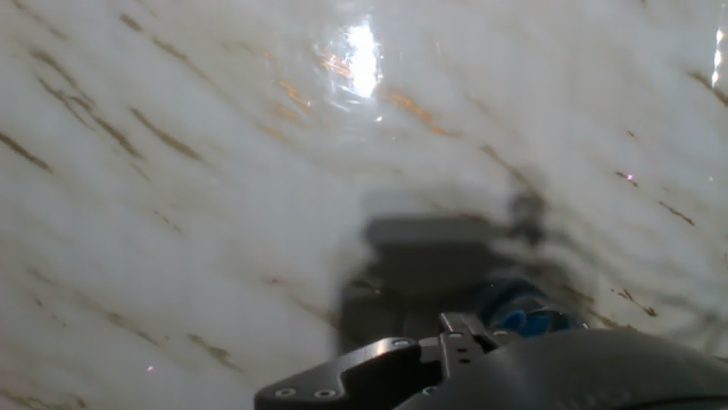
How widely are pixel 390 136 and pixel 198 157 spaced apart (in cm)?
15.8

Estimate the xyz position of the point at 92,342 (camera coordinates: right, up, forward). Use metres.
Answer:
(-0.238, -0.115, 0.442)

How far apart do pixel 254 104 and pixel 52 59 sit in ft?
0.527

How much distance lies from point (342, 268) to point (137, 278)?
17.3cm

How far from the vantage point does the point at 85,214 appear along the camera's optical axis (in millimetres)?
426

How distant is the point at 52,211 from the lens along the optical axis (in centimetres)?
42.5

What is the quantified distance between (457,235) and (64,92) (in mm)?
338

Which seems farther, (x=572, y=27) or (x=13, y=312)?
(x=13, y=312)

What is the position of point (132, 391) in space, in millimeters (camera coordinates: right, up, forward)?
(-208, -160, 450)

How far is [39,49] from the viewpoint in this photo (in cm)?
40.6

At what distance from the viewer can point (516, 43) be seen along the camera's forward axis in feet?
1.350

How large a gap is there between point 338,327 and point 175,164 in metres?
0.192

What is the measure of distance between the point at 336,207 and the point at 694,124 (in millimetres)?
302

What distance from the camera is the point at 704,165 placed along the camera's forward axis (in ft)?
1.407

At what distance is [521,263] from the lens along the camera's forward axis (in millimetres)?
439

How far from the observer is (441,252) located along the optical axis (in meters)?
0.436

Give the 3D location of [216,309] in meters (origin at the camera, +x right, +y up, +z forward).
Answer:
(-0.132, -0.087, 0.440)

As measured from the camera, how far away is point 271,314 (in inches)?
17.39

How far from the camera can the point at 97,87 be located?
410mm
